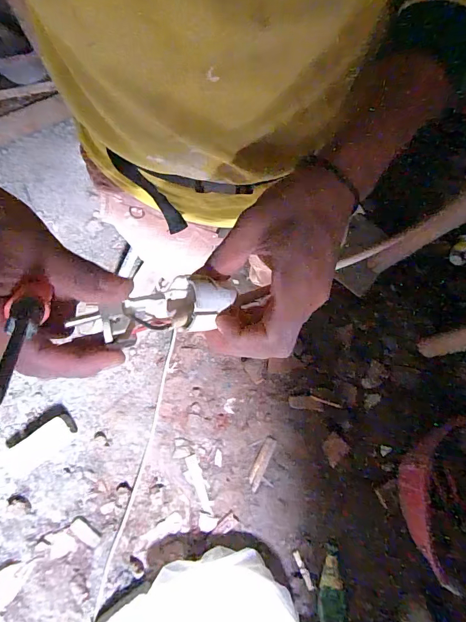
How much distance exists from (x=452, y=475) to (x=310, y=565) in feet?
1.374

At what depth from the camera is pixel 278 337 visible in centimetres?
21.6

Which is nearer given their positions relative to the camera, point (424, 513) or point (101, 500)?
point (424, 513)

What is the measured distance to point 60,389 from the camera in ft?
3.679

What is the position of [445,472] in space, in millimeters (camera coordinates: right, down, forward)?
(509, 384, 962)

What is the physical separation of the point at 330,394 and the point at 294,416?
12.0 cm

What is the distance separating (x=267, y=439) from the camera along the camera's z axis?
1.110 meters

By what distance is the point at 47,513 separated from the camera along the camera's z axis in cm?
106.1

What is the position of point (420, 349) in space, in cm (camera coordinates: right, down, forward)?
(51.3, 10.2, 107.8)

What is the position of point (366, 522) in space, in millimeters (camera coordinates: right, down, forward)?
(339, 533, 1020)

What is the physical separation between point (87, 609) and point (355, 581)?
2.180 feet

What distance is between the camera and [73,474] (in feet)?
3.570

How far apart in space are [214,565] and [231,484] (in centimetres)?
18.8

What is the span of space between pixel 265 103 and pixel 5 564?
1.263m

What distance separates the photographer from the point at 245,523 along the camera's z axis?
1.059 metres

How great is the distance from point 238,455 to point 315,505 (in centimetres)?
23.6

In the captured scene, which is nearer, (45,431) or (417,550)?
(417,550)

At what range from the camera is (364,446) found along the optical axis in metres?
1.070

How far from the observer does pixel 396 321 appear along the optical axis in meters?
1.124

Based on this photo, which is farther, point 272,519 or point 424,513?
point 272,519

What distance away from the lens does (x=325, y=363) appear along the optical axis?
1139mm
